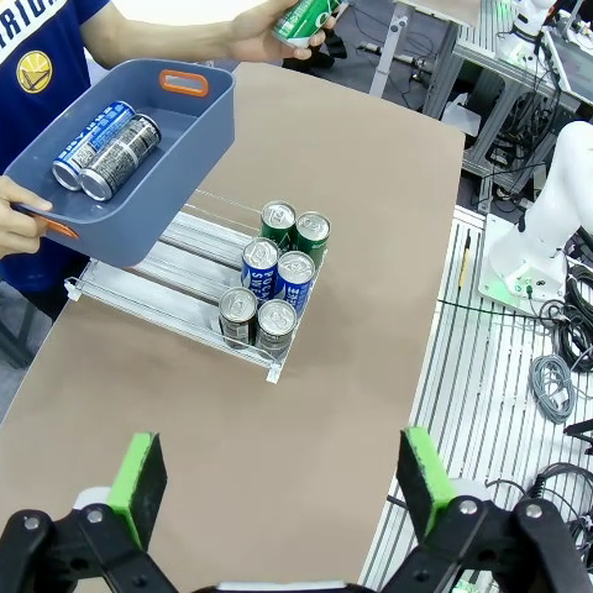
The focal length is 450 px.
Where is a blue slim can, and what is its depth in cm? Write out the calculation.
Pixel: (295, 266)
Edges: (277, 277), (312, 286)
Span in pixels = √((312 − 277)² + (286 − 277)²) = 36 px
Physical span ≈ 5.2 cm
Depth = focal length × physical span ÷ span in pixels = 450 × 5.2 ÷ 36 = 65.0 cm
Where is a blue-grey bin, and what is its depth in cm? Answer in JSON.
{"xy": [188, 98], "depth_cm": 57.2}
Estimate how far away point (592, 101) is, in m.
1.352
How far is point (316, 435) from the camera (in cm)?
64.7
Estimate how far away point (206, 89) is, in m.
0.546
